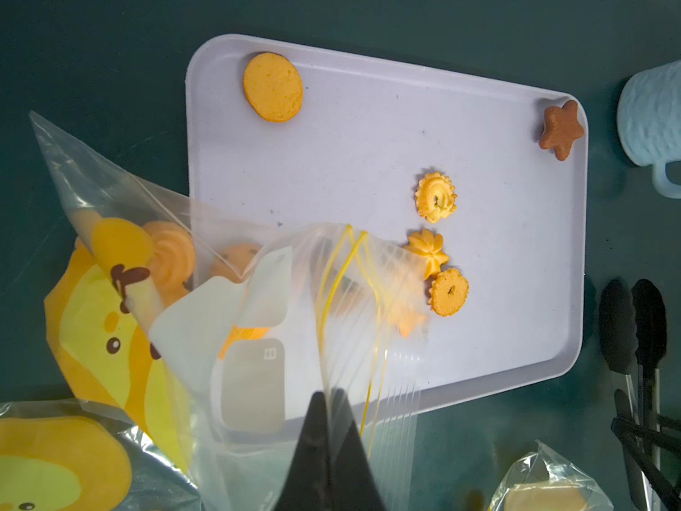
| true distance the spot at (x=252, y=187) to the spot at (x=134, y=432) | 0.164 meters |
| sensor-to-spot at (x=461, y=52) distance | 0.265 meters |
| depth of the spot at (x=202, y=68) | 0.188 meters |
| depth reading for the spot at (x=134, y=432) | 0.189 meters |
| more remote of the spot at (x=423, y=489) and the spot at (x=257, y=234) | The spot at (x=423, y=489) |
